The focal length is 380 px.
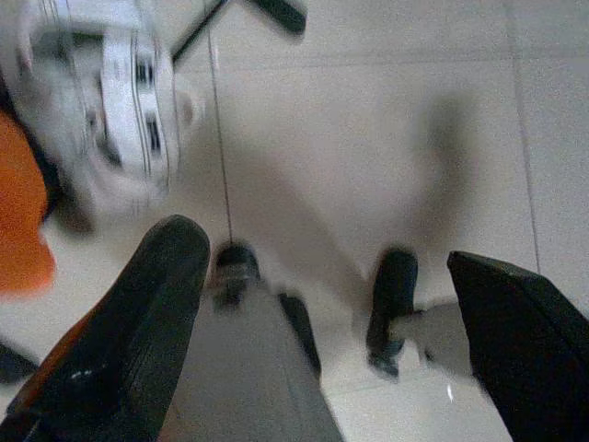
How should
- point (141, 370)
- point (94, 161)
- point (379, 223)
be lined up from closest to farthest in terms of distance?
1. point (141, 370)
2. point (94, 161)
3. point (379, 223)

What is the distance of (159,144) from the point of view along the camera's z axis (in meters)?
0.516

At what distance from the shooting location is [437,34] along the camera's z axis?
2.168 feet

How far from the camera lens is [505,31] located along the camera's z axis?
2.247 ft

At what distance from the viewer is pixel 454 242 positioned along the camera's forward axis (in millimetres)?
667

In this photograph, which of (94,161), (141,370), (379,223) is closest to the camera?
(141,370)

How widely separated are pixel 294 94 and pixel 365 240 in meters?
0.273

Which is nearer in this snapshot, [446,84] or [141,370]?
[141,370]

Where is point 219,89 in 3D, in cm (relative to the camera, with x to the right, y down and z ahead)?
(-12.7, -20.9, 59.9)

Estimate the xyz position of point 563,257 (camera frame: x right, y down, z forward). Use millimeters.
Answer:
(500, 70, 701)

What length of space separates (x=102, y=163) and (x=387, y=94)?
1.516ft

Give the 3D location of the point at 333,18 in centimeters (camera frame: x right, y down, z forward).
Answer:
(5.9, -34.0, 62.7)

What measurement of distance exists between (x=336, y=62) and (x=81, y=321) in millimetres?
640

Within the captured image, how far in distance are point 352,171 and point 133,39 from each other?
372 mm

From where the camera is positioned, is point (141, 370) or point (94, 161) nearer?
point (141, 370)

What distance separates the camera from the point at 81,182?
47.4 centimetres

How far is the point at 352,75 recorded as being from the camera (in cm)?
63.4

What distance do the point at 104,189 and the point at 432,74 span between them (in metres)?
0.562

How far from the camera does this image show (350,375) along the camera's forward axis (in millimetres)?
635

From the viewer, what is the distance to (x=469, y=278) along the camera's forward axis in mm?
94

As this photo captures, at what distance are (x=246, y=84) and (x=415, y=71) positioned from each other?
0.974 ft

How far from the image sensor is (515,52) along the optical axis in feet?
2.258
